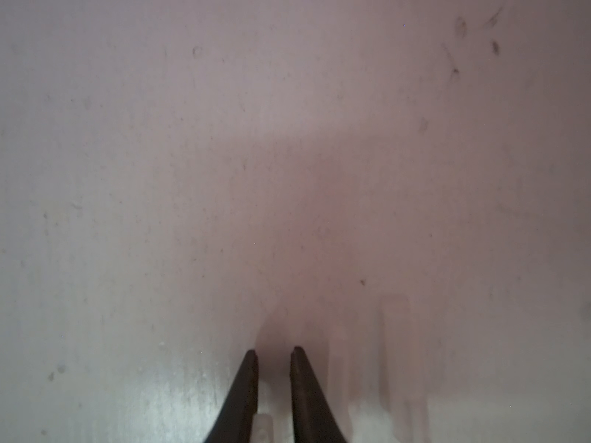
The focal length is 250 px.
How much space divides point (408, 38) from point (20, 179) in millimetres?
165

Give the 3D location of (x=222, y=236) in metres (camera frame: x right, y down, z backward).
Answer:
(-0.030, 0.006, -0.098)

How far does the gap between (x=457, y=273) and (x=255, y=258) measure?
0.078 metres

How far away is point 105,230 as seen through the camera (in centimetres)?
9.5

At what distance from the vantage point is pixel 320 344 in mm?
100

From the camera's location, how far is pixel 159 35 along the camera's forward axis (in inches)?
3.76

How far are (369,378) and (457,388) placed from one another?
34 mm

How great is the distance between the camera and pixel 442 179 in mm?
100

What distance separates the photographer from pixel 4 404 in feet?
0.310

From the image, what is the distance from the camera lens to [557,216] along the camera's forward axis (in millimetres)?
101

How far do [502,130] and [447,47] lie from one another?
1.44 inches

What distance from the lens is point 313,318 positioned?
0.328ft

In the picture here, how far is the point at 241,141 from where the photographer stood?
9.7cm

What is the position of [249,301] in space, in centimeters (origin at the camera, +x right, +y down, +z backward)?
(-1.9, 3.0, -9.9)

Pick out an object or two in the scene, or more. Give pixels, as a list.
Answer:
- small translucent whitish protective cap (264, 426)
